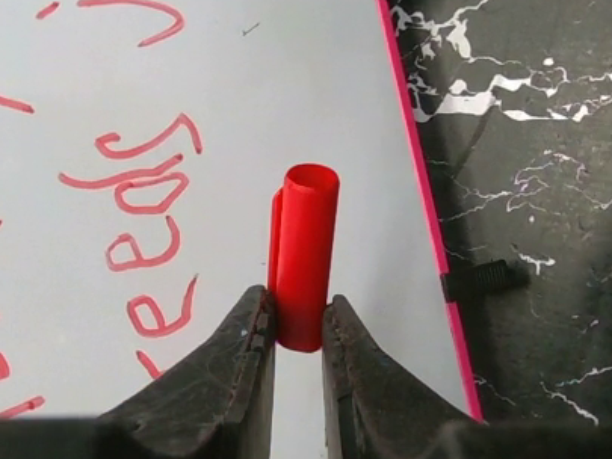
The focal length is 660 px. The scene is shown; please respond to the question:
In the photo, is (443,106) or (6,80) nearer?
(6,80)

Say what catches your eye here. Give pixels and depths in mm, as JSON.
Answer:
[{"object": "red marker cap", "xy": [304, 252], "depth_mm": 130}]

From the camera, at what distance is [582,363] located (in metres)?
0.288

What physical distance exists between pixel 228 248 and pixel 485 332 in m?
0.133

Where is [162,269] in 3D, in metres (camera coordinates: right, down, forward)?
(-0.055, 0.015, 0.252)

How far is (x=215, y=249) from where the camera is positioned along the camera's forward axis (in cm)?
26.0

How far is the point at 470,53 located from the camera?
0.314m

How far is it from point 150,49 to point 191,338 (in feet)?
0.389

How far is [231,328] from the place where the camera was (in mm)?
113

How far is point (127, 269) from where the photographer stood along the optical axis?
24.8 cm

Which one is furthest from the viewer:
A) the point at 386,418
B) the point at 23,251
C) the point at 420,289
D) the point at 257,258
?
the point at 420,289

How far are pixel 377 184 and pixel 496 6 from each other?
0.106 meters

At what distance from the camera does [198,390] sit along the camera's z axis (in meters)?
0.086

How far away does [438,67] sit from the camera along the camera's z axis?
1.058 feet

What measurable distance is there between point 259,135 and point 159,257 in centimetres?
6.6

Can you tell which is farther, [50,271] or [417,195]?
[417,195]

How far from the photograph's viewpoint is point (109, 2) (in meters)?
0.266

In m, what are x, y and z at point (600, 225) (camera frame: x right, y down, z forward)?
(0.129, -0.002, 0.284)
